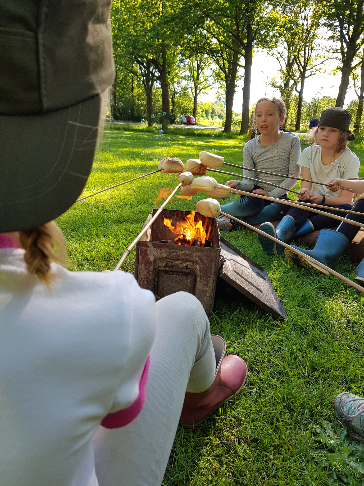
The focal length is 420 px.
<question>How far away from the viewer does the blue rubber boot at column 320, row 250 sit? Round it.</question>
<answer>5 feet.</answer>
<question>Tell me how far into the scene the pink rubber boot at column 218, row 388 sits, measured from the camera. Round it.</question>
<answer>3 feet.</answer>
